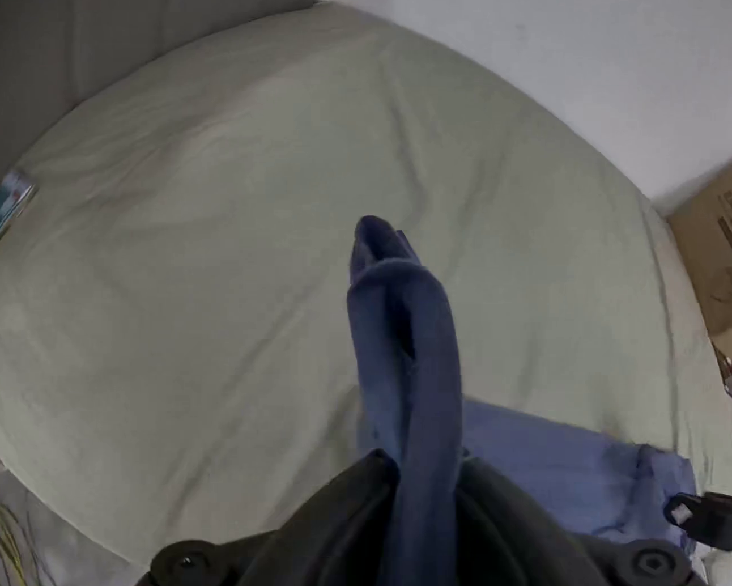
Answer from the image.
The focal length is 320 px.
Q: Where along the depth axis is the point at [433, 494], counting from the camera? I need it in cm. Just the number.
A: 7.5
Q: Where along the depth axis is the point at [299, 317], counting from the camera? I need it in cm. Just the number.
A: 24.4
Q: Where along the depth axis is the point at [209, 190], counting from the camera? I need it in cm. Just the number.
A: 27.2
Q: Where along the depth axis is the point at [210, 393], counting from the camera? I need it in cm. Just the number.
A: 19.8
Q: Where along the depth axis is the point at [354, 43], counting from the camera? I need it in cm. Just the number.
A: 55.0
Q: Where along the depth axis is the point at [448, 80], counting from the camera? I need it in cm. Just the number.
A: 59.6
